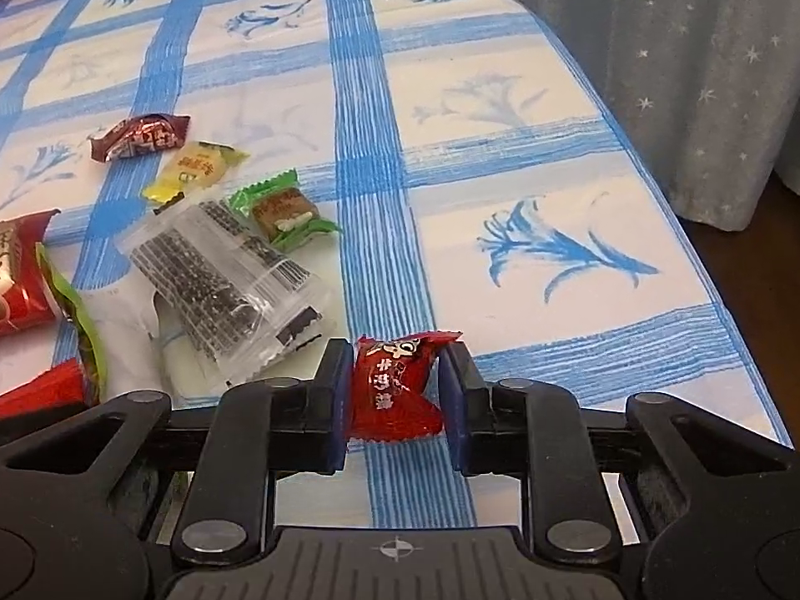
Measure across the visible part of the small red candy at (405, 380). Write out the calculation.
Actual size: about 2.3 cm
Edges: (404, 439), (406, 336)
Size in the image = sqrt((406 - 404)^2 + (439 - 336)^2) = 103 px
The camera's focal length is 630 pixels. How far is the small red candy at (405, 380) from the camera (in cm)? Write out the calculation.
Distance from the camera = focal length * actual size / size in the image = 630 * 2.3 / 103 = 14.1 cm
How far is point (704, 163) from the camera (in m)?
1.110
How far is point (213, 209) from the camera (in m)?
0.231
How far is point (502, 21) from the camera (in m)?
0.349
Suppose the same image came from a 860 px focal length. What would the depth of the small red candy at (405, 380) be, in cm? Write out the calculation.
Distance from the camera = focal length * actual size / size in the image = 860 * 2.3 / 103 = 19.2 cm
